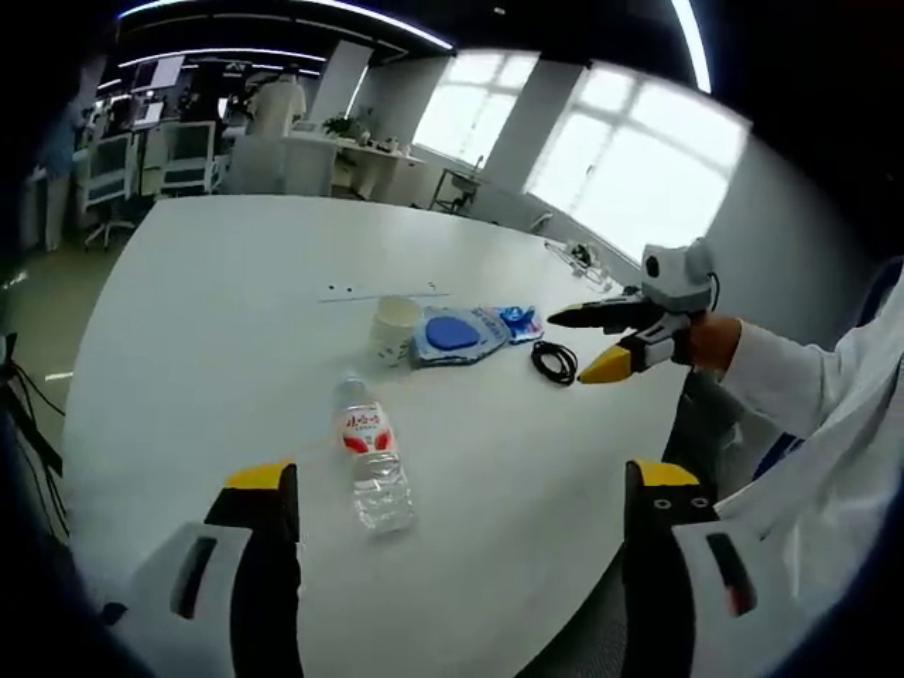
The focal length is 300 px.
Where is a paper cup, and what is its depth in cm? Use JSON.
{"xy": [397, 317], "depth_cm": 38.7}
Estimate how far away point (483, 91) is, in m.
2.847
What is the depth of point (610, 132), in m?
1.977
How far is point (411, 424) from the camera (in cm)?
35.1
